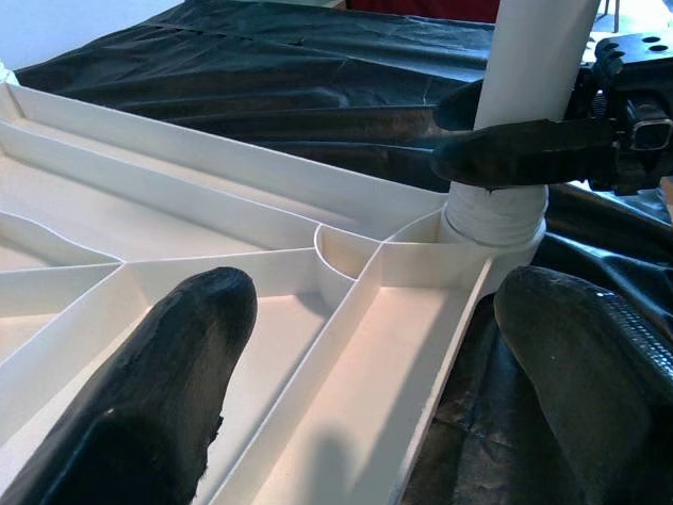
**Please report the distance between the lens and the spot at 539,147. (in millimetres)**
The spot at 539,147 sits 166 millimetres from the camera.

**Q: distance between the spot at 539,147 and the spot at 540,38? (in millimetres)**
A string stretched from the spot at 539,147 to the spot at 540,38 would measure 39 millimetres.

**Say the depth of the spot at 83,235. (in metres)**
Along the camera's viewing axis, the spot at 83,235 is 0.275 metres out.

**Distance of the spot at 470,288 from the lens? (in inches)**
The spot at 470,288 has a depth from the camera of 8.8 inches.

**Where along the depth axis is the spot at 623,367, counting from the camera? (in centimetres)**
The range from the camera to the spot at 623,367 is 6.3 centimetres.

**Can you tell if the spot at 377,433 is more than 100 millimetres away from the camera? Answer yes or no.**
yes

